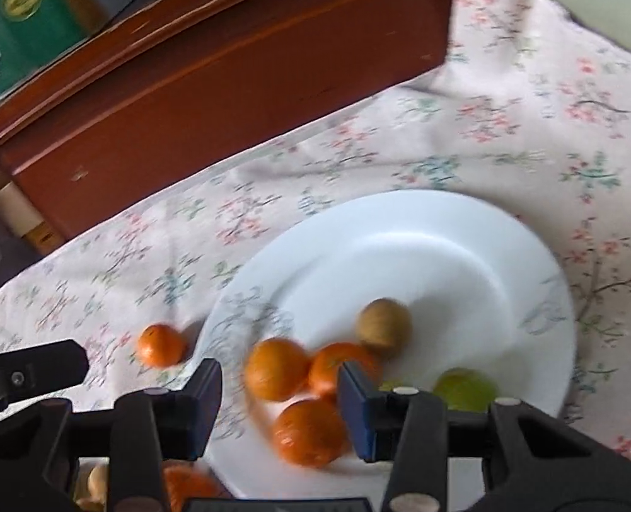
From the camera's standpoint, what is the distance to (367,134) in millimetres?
369

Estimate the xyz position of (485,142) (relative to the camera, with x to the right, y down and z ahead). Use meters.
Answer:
(0.123, -0.081, 0.316)

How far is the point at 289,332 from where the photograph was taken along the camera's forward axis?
0.267 m

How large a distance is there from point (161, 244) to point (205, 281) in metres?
0.074

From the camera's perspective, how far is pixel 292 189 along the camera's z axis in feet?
1.128

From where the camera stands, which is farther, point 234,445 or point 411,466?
point 234,445

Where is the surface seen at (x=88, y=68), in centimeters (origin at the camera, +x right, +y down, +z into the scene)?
(-16.7, -14.2, 30.1)

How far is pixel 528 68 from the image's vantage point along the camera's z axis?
0.303m

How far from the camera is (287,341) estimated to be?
0.226m

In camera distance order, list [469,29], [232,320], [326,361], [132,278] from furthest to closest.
[132,278], [469,29], [232,320], [326,361]

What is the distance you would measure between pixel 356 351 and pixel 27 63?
318 mm

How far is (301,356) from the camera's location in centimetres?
22.1

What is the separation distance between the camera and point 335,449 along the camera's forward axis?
0.191 metres

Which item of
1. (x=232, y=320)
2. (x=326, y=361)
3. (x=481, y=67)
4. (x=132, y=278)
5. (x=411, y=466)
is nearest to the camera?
(x=411, y=466)

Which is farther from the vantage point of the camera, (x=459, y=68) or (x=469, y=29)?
(x=459, y=68)

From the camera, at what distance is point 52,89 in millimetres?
304

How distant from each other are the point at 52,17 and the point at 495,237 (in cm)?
33.3

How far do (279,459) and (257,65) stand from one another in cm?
28.1

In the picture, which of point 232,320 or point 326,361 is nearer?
point 326,361

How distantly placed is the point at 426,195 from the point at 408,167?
1.50 inches

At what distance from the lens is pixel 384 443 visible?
3.79 inches

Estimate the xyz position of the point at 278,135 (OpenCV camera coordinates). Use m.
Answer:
(-0.030, -0.103, 0.392)

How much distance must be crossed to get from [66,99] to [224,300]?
21.4 cm
